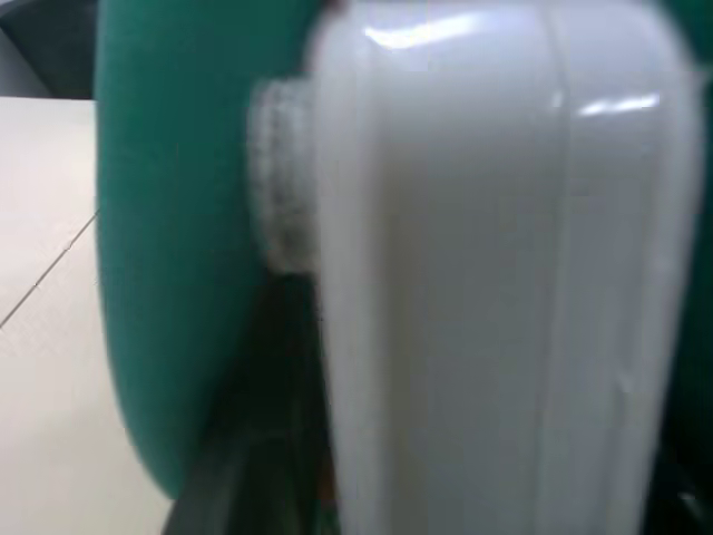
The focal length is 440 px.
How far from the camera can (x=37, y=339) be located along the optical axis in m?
0.279

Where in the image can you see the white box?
(489, 280)
